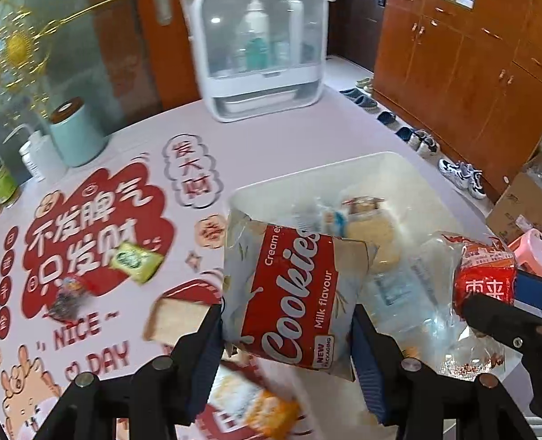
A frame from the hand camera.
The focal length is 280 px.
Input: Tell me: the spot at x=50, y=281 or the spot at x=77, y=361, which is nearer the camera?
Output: the spot at x=77, y=361
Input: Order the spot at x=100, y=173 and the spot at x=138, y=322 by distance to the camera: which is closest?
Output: the spot at x=138, y=322
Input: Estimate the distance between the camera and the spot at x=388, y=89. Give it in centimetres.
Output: 183.7 cm
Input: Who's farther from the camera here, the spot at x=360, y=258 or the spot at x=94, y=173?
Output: the spot at x=94, y=173
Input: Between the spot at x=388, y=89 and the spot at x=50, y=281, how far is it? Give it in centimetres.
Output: 226.7 cm
